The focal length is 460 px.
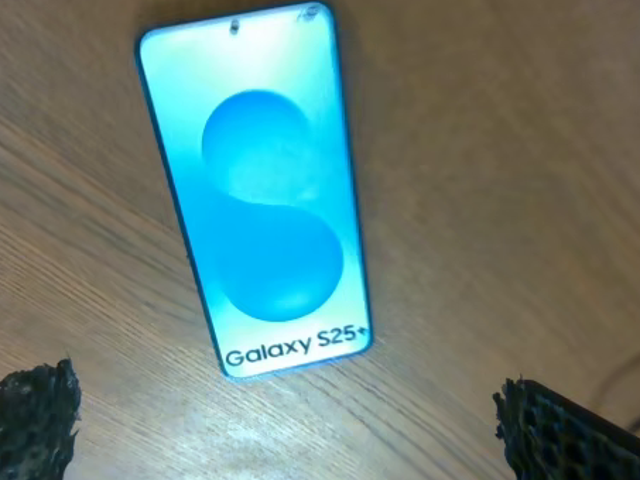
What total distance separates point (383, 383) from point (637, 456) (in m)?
0.188

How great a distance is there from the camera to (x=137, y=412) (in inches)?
8.80

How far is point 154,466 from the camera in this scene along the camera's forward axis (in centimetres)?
23.7

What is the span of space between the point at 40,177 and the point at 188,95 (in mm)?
69

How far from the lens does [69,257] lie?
191 millimetres

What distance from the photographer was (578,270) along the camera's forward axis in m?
0.248

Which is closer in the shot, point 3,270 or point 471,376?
point 3,270

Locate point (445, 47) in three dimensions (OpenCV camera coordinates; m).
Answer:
(0.052, -0.081, 0.194)

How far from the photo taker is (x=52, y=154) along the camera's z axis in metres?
0.176

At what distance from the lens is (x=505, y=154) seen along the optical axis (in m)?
0.216

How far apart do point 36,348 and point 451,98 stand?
217 mm

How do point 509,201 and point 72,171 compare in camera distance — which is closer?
point 72,171

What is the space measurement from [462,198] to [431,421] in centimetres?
13.1

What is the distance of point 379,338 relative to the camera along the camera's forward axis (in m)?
0.237

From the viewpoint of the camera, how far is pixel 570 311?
25.7cm

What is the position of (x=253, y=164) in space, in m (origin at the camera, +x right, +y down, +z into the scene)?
(-0.027, -0.030, 0.184)

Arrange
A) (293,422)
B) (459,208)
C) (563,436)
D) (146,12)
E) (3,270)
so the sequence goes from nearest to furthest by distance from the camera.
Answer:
(563,436) → (146,12) → (3,270) → (459,208) → (293,422)

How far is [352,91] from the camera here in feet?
0.630

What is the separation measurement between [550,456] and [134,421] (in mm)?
201

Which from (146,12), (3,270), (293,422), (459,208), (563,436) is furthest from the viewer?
(293,422)

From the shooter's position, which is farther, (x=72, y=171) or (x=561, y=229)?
(x=561, y=229)

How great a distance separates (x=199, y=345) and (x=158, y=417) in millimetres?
46

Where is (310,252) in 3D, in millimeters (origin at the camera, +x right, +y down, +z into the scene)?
(-5, 5, 201)
